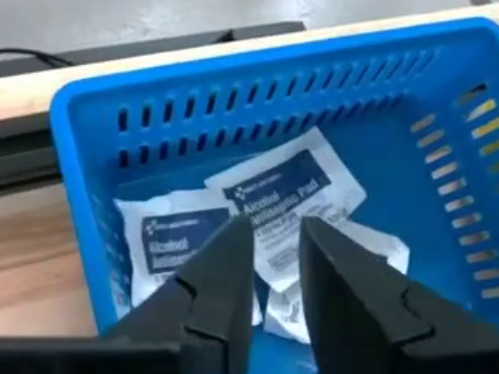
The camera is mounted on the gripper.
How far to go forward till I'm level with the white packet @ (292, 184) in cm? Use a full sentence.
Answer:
The forward distance from the fingertips along the gripper's pointing direction to the white packet @ (292, 184) is 7.9 centimeters.
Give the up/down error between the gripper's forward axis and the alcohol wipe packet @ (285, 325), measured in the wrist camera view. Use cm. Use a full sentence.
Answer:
To bring the jaws onto the alcohol wipe packet @ (285, 325) vertically in the wrist view, the gripper should travel 5.6 centimeters down.
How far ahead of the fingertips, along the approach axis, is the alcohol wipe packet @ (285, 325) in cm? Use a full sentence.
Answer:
Along the tool axis, the alcohol wipe packet @ (285, 325) sits beyond the tool tip by 4.5 centimeters.
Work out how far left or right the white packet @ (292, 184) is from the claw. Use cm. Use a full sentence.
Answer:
The side offset from the fingertips to the white packet @ (292, 184) works out to 1.2 centimeters right.
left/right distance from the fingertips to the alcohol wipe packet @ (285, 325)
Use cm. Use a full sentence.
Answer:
I need to move sideways to line up with the alcohol wipe packet @ (285, 325), and the move is 0.8 centimeters right.
